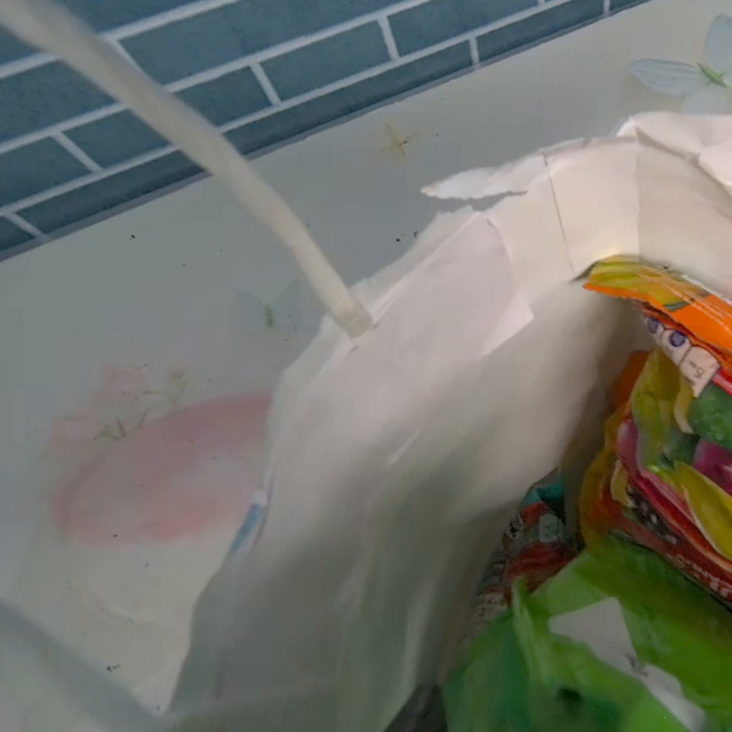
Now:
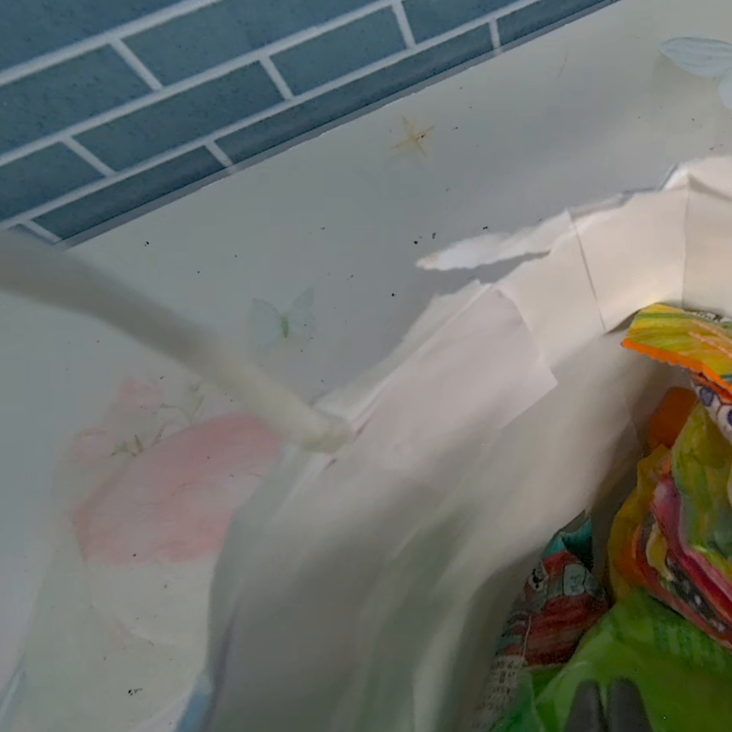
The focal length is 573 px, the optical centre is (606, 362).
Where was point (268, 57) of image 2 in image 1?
[258, 63]
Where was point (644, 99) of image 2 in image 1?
[614, 113]
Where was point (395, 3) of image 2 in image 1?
[382, 18]
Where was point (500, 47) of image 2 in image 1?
[479, 62]
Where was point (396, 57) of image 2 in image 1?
[380, 68]
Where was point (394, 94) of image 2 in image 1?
[377, 102]
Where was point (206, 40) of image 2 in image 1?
[200, 44]
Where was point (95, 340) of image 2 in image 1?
[78, 329]
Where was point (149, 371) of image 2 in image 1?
[132, 359]
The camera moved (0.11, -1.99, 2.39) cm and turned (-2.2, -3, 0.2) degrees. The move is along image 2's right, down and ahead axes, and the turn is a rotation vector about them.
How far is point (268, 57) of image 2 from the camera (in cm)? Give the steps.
In image 1: (258, 63)
Lens distortion: small, but non-square pixels can throw off triangulation
Depth ≈ 36.3 cm
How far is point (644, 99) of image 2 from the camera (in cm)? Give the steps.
In image 1: (614, 113)
Lens distortion: small, but non-square pixels can throw off triangulation
Depth ≈ 40.9 cm
